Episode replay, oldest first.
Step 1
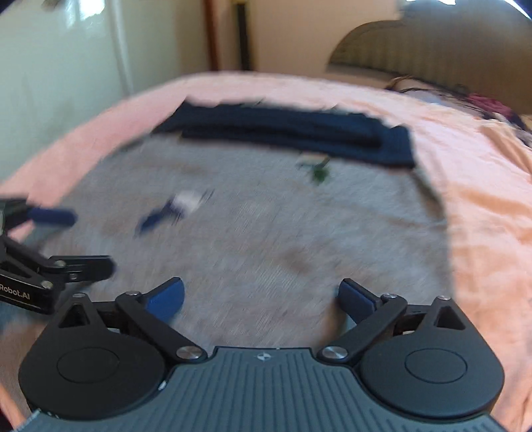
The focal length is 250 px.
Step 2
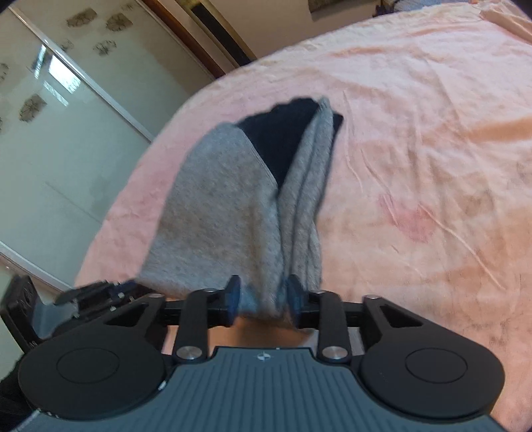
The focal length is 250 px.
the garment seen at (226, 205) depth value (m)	0.23
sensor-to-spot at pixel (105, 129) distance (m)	0.82
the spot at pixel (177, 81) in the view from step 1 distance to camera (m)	0.66
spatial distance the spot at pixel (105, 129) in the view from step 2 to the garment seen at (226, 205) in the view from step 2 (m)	0.93
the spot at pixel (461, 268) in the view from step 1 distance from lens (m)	0.15
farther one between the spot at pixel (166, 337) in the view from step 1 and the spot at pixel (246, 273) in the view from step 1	spot at pixel (246, 273) in the view from step 1
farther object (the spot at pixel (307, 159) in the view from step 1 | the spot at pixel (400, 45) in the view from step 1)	spot at pixel (400, 45) in the view from step 1
